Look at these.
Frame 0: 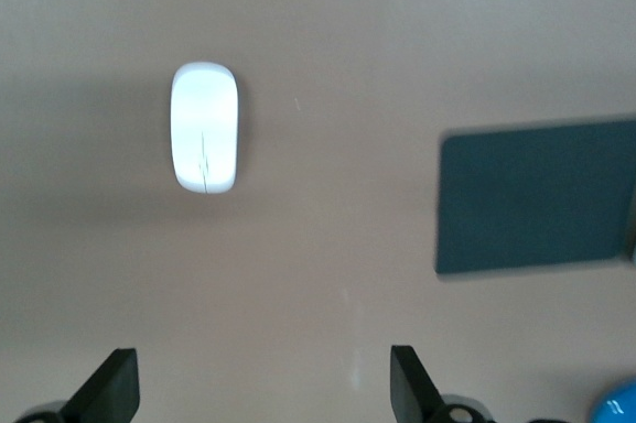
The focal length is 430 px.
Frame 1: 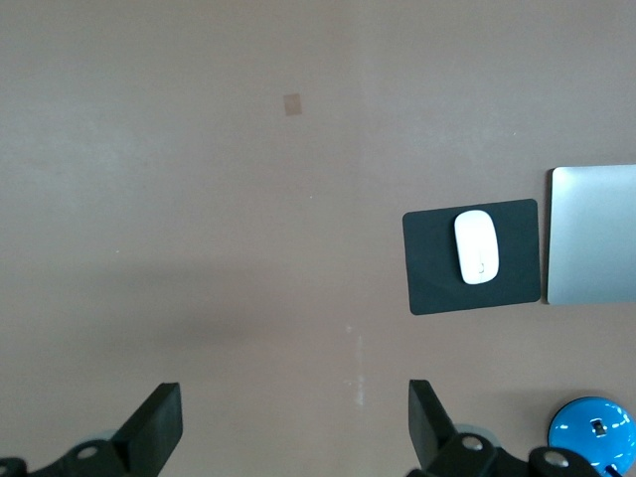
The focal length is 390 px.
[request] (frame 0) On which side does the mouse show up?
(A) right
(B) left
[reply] B
